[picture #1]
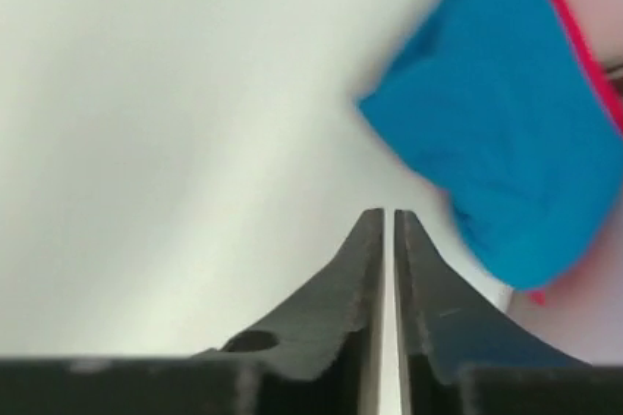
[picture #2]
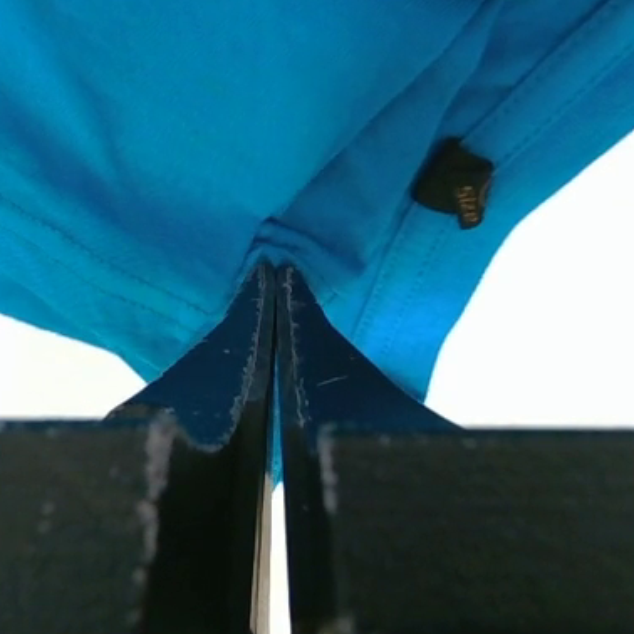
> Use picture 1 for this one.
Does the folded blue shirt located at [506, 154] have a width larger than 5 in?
Yes
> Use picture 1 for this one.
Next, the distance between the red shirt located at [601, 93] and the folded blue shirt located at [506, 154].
From the red shirt located at [601, 93] to the folded blue shirt located at [506, 154] it is 4.5 in.
